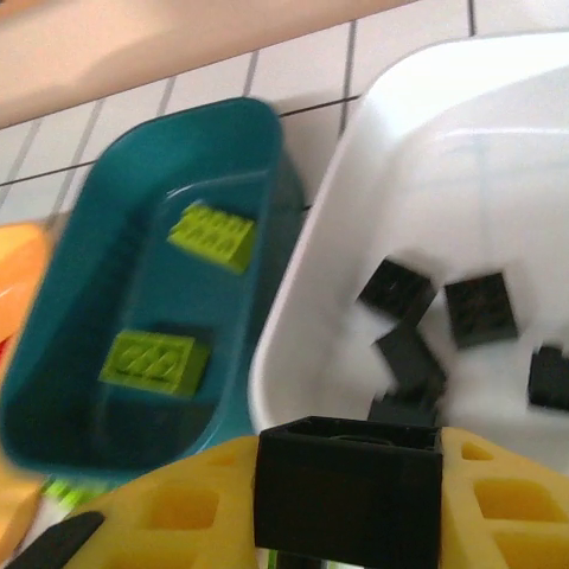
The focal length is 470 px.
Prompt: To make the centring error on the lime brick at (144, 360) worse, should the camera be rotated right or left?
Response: right

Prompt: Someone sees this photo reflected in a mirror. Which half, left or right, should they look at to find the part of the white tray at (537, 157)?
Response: left

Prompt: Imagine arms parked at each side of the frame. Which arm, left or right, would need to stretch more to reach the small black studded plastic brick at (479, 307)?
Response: left

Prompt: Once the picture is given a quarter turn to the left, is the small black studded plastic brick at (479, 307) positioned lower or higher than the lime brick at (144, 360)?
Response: higher

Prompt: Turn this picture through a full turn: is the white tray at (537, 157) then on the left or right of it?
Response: right

